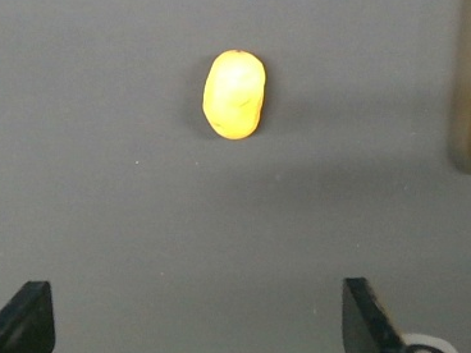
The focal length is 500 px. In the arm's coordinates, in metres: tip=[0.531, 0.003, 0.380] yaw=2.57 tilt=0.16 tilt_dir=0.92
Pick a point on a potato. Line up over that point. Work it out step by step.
Potato: pixel (233, 90)
Going straight down, the gripper lands at: (223, 105)
Gap right in the picture: about 0.009 m
Gap up in the picture: about 0.015 m
Picture right, in the arm's axes = (cos(yaw), sin(yaw)) = (cos(2.57), sin(2.57)) = (-0.841, 0.541)
Picture up, in the arm's axes = (-sin(yaw), cos(yaw)) = (-0.541, -0.841)
Move = gap right * picture right + gap up * picture up = 0.009 * (-0.841, 0.541) + 0.015 * (-0.541, -0.841) = (-0.016, -0.008) m
Target = tip + move = (0.531, 0.003) + (-0.016, -0.008) = (0.515, -0.005) m
Length of the move = sqrt((-0.016)^2 + (-0.008)^2) = 0.018 m
Lined up to begin with (within 0.02 m)? 0.018 < 0.02, so yes
